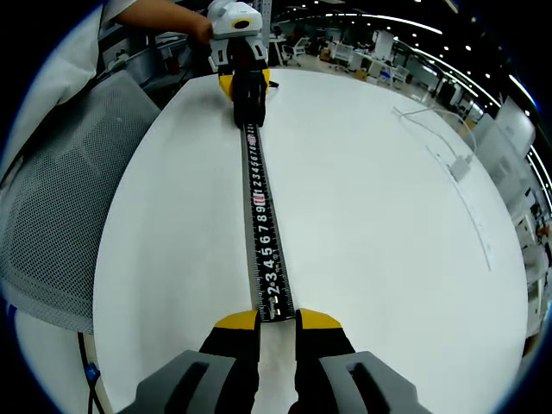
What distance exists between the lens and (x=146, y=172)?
7.53 inches

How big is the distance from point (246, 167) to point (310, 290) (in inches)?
5.71

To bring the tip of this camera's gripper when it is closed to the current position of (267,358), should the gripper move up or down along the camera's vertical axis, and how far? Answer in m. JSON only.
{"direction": "down", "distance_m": 0.041}

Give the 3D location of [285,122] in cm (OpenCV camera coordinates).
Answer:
(1.1, -14.2, 24.2)

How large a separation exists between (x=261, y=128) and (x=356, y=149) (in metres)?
0.135

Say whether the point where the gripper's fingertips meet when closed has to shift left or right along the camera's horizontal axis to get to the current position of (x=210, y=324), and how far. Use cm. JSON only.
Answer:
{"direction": "left", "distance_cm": 5.5}

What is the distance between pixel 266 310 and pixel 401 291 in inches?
4.95

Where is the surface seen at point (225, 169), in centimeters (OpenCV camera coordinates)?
(-5.8, -5.6, 19.4)

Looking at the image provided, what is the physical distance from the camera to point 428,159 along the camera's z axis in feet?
0.798

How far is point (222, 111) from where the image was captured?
280 millimetres

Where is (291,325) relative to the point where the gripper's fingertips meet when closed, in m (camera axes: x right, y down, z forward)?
(0.006, 0.018, -0.004)

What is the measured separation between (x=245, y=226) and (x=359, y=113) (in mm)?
306

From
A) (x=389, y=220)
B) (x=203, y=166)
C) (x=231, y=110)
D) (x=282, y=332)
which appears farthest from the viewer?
(x=231, y=110)

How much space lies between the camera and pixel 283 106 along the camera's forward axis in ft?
0.894

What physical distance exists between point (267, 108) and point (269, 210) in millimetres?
206

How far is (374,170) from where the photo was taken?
205 mm

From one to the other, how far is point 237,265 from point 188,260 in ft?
0.142

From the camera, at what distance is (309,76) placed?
40.4cm

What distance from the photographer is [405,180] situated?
20.4 centimetres

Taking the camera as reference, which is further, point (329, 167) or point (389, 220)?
point (329, 167)

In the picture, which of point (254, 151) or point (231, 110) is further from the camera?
point (231, 110)

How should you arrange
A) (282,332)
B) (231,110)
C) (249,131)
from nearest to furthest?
(282,332)
(249,131)
(231,110)

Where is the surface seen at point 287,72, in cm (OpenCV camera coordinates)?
(3.1, -45.0, 42.3)

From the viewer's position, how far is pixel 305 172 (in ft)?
0.633

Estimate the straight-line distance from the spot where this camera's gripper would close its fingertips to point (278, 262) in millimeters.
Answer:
33

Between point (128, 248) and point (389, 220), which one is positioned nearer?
point (128, 248)

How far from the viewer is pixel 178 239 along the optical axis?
147 mm
